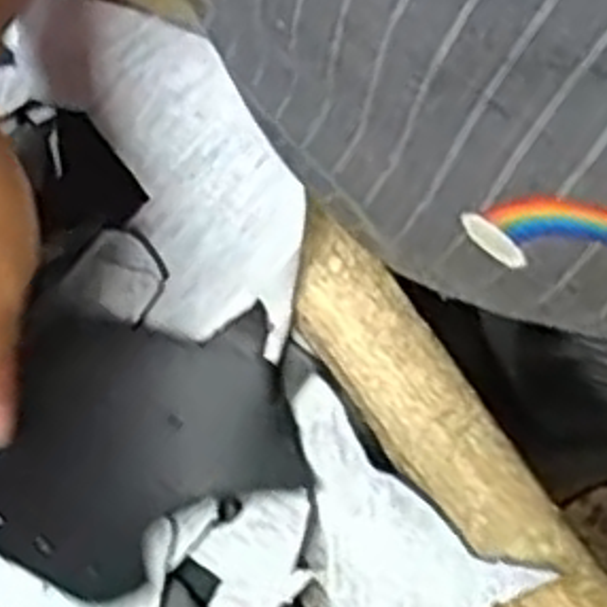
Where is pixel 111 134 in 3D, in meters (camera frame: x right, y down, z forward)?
(-0.070, -0.062, 0.447)

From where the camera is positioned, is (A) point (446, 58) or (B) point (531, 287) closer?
(A) point (446, 58)

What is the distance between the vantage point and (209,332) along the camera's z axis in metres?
0.44

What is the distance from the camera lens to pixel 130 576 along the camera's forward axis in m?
0.44

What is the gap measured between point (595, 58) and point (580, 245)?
4.6 centimetres

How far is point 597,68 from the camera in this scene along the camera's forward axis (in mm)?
220

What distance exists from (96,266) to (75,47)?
80 mm

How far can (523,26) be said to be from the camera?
0.726 feet

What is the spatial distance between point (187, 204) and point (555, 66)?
23.2 centimetres

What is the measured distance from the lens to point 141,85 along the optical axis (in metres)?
0.43

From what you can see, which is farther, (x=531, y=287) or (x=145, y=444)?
(x=145, y=444)

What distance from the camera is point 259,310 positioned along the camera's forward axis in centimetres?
43.2

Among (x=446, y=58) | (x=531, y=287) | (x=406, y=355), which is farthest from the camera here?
(x=406, y=355)

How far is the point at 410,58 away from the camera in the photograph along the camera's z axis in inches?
9.53

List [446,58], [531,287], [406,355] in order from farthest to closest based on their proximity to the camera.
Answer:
[406,355], [531,287], [446,58]

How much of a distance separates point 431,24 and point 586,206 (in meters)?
0.05

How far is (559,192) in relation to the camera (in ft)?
0.80

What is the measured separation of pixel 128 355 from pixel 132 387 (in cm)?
1.3

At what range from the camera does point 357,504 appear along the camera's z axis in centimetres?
43.0

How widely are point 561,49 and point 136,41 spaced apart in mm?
238

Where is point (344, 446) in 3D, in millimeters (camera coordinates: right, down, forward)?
(15, 50, 427)

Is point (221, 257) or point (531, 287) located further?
point (221, 257)

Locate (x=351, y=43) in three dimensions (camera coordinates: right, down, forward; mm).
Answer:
(10, -54, 255)
